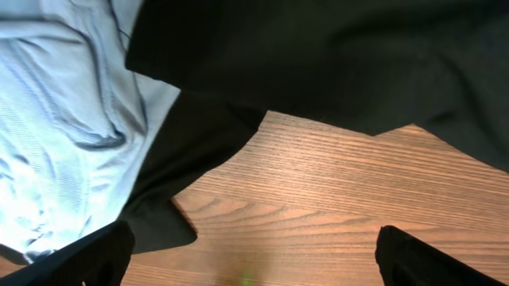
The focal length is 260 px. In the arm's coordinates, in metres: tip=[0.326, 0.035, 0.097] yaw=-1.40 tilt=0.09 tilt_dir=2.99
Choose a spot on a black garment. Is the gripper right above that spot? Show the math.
Black garment: pixel (368, 66)
Spot straight below the gripper: (258, 117)
Offset right in the picture ≈ 0.070 m
Offset up in the picture ≈ 0.037 m
Picture right, in the arm's axes = (cos(yaw), sin(yaw)) = (cos(-1.40), sin(-1.40)) = (0.170, -0.985)
Picture up, in the arm's axes = (-sin(yaw), cos(yaw)) = (0.985, 0.170)
Move = offset right · picture right + offset up · picture up = 0.070 · (0.170, -0.985) + 0.037 · (0.985, 0.170) = (0.048, -0.063) m
New position = tip + move = (0.326, 0.035) + (0.048, -0.063) = (0.374, -0.028) m
Distance to move = √(0.048² + (-0.063)²) = 0.079 m
Lined up (within 0.02 m)? 0.079 ≥ 0.02, so no
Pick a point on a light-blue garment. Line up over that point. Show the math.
Light-blue garment: pixel (83, 110)
Spot straight below the gripper: (258, 117)
Offset right in the picture ≈ -0.111 m
Offset up in the picture ≈ 0.012 m
Picture right, in the arm's axes = (cos(yaw), sin(yaw)) = (cos(-1.40), sin(-1.40)) = (0.170, -0.985)
Picture up, in the arm's axes = (-sin(yaw), cos(yaw)) = (0.985, 0.170)
Move = offset right · picture right + offset up · picture up = -0.111 · (0.170, -0.985) + 0.012 · (0.985, 0.170) = (-0.007, 0.111) m
New position = tip + move = (0.326, 0.035) + (-0.007, 0.111) = (0.319, 0.146) m
Distance to move = √((-0.007)² + 0.111²) = 0.111 m
Lined up to begin with (within 0.02 m)? 0.111 ≥ 0.02, so no
